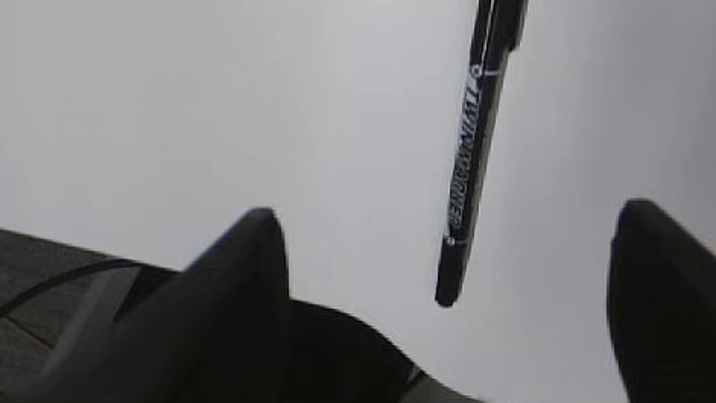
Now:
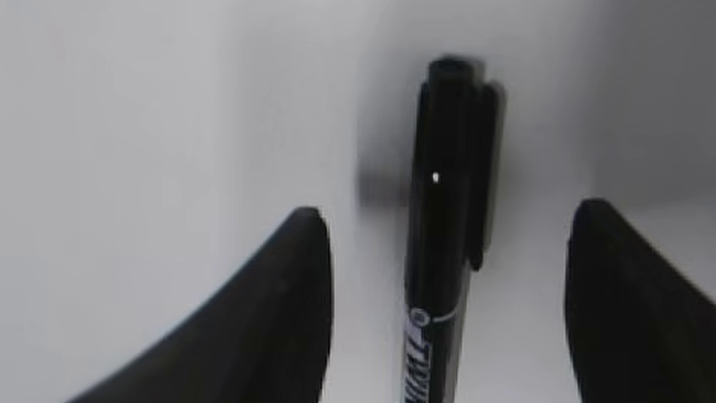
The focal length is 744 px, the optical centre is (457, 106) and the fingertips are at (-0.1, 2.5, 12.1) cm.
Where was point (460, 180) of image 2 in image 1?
out of view
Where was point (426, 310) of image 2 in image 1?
[481, 66]
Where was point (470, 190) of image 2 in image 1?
out of view
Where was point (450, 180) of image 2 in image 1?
out of view
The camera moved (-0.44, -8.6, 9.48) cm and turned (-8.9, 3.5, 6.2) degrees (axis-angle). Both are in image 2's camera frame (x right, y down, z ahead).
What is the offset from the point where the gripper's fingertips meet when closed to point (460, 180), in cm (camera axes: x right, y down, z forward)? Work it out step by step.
In image 1: out of view, so can't triangulate
Estimated depth: about 12.4 cm
Right of the camera = (x - centre x) * depth / focal length = (460 - 457) * 12.4 / 744 = 0.1 cm
Down from the camera = (y - centre y) * depth / focal length = (180 - 106) * 12.4 / 744 = 1.2 cm
From the fingertips = (right, down, depth) - fingertips = (0.1, 1.2, 12.4) - (-0.1, 2.5, 12.1) = (0.2, -1.3, 0.3) cm
Between the fingers? maybe
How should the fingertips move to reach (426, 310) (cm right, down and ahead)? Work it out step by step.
In image 1: (481, 66)
Lens distortion: small
Corrected for the turn = (481, 66) rotated by (8.9, -3.5, -6.2) degrees = (425, -52)
Parallax in y = -52 - 310 = -362 px
Pixels from centre = -52 - 106 = -158 px
Depth = (focal length * move down - pixels from centre * move ahead) / parallax = (744 * (-8.6) - (-158) * 9.48) / (-362) = (-6398.4 - (-1497.84)) / (-362) = -4900.56 / (-362) = 13.5 cm
Right of the camera = (x - centre x) * depth / focal length = (426 - 457) * 13.5 / 744 = -0.6 cm
Down from the camera = (y - centre y) * depth / focal length = (310 - 106) * 13.5 / 744 = 3.7 cm
From the fingertips = (right, down, depth) - fingertips = (-0.6, 3.7, 13.5) - (-0.1, 2.5, 12.1) = (-0.5, 1.2, 1.4) cm
Between the fingers? maybe
